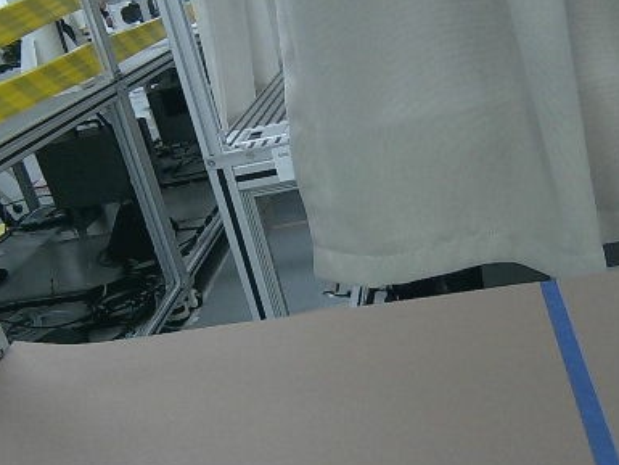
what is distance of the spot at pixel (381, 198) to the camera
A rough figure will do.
105 cm.

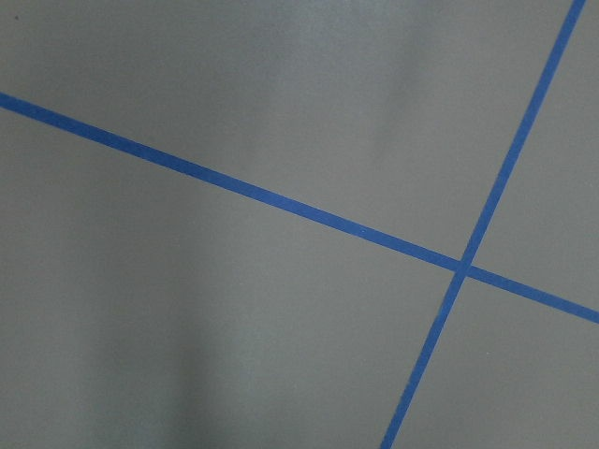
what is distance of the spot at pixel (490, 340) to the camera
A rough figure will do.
38 cm.

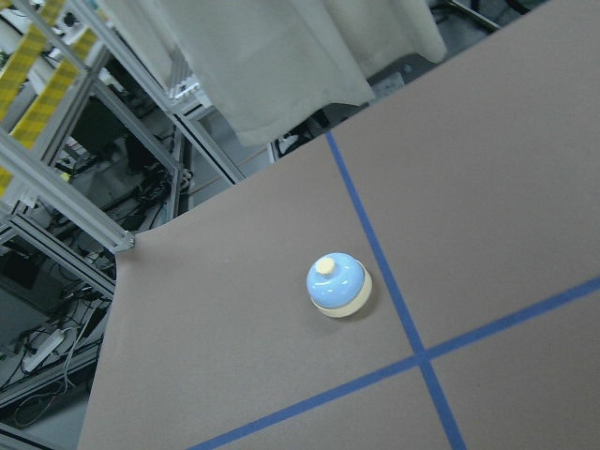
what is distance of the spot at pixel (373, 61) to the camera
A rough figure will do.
121 cm.

